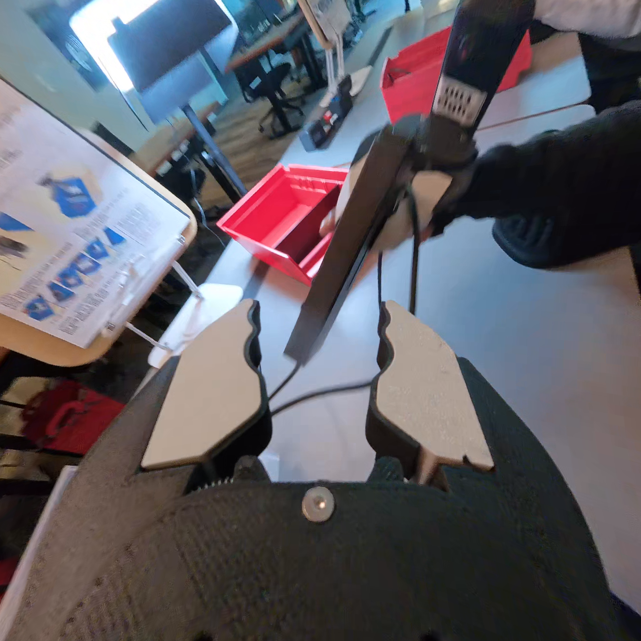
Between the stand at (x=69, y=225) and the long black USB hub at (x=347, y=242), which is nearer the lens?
The long black USB hub.
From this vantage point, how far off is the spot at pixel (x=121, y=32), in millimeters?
I'd estimate 372 mm.
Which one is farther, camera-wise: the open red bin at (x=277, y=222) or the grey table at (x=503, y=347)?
The open red bin is more distant.
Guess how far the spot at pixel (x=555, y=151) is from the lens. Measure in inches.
10.8 in from the camera.
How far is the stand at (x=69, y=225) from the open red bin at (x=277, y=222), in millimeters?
Straight line: 397 mm.
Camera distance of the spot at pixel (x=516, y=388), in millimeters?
297 mm from the camera.
